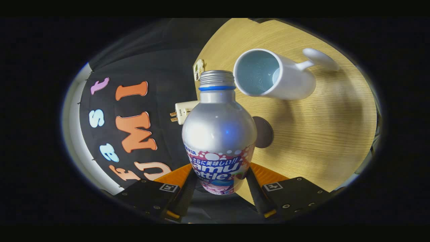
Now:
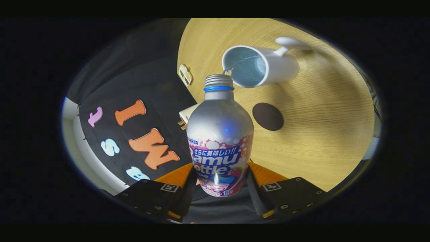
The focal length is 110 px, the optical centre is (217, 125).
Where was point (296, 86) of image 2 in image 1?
[302, 109]
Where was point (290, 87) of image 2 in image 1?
[295, 108]
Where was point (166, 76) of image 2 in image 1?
[181, 66]
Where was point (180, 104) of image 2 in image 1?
[180, 96]
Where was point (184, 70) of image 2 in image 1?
[199, 65]
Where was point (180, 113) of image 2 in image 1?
[176, 104]
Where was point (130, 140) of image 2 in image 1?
[118, 117]
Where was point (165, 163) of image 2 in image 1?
[141, 149]
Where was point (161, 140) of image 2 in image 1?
[147, 125]
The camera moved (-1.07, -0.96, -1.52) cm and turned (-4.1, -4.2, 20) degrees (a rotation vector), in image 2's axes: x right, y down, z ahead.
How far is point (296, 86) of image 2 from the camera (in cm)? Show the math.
In image 1: (302, 109)
Lens distortion: too large to triangulate
Estimated depth: about 13.4 cm
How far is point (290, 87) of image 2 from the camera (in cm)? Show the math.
In image 1: (295, 108)
Lens distortion: too large to triangulate
Estimated depth: about 14.6 cm
